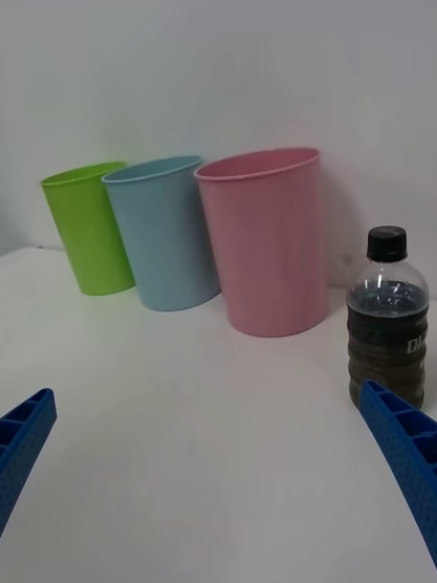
1. Give the depth of the point at (143, 72) relative to the camera.
A) 670 mm B) 318 mm
A)
2. Find the distance between the point at (80, 452) and the point at (390, 518).
A) 295 mm B) 126 mm C) 193 mm
A)
3. From the camera, how far is the point at (90, 395)?
A) 944 mm B) 274 mm C) 508 mm
C)
4. Which one is farther, camera-wise: the point at (8, 235) or the point at (390, 518)?
A) the point at (8, 235) B) the point at (390, 518)
A)
5. Give me the difference in range between the point at (297, 49) and the point at (80, 452), the first being farther.
A) 194 mm B) 100 mm
B)
6. Report the point-to-point distance between the point at (8, 235) and the point at (391, 337).
A) 4410 mm B) 1798 mm C) 1148 mm D) 2816 mm
C)
7. What distance is the point at (391, 337) from the camera at?
A) 353 mm B) 112 mm C) 165 mm D) 241 mm
A)
